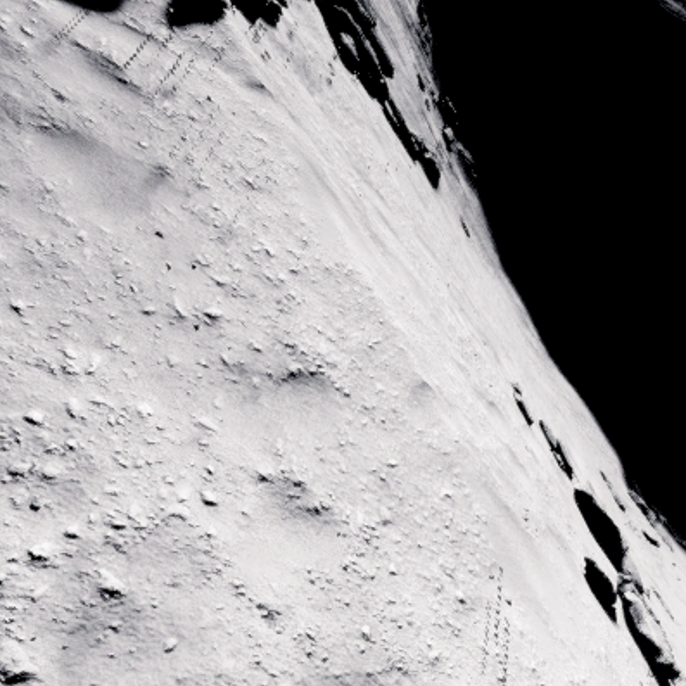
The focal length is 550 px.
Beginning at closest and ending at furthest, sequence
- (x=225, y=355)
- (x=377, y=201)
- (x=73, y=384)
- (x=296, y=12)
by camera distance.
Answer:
(x=73, y=384)
(x=225, y=355)
(x=377, y=201)
(x=296, y=12)

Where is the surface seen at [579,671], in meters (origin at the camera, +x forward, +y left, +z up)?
(4.53, -1.98, -2.71)

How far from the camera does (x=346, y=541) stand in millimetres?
3822

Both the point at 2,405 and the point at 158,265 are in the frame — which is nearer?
the point at 2,405

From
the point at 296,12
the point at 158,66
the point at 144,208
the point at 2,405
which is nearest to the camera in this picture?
the point at 2,405

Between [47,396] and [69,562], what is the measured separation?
0.92 metres

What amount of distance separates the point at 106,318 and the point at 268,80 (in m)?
4.77

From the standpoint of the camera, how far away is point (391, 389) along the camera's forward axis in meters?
5.11

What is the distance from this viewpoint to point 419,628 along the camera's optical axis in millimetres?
3715

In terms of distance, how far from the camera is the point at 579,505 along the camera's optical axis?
1102 cm

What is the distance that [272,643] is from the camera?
3.01 meters

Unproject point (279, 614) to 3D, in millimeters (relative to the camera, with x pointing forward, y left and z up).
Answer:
(3149, 331, -1475)

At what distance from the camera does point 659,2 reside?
45939mm

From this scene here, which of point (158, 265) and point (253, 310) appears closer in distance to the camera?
point (158, 265)

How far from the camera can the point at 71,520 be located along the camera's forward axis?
280cm

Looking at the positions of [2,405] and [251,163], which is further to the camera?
[251,163]

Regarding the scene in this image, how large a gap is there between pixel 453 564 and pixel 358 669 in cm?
140

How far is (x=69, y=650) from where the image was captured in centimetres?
245

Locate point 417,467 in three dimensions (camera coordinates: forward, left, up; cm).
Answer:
(475, -66, -106)

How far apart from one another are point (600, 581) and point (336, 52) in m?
11.5

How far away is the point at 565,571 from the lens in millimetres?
6352

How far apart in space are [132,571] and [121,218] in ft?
8.41

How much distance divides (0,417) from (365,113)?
10787 mm
